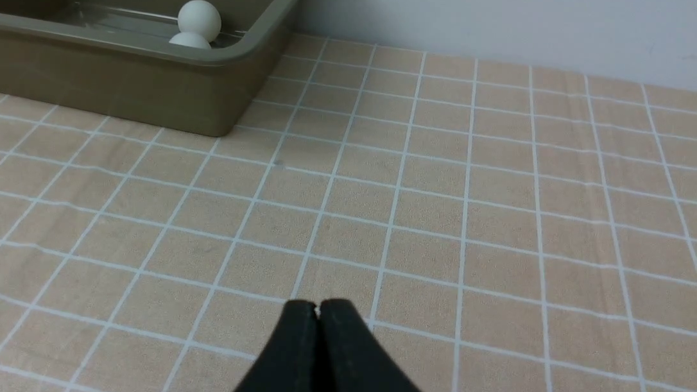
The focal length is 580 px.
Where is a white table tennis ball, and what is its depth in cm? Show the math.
Position in the image: (199, 17)
Opposite edges: (179, 11), (221, 26)
Size in the image = √((221 - 179)² + (26 - 11)²) = 45 px
Real size ≈ 4.0 cm
Depth = focal length · real size / size in the image = 580 · 4.0 / 45 = 51.6 cm
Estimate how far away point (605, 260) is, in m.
0.373
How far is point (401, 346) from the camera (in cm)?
32.3
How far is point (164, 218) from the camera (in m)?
0.393
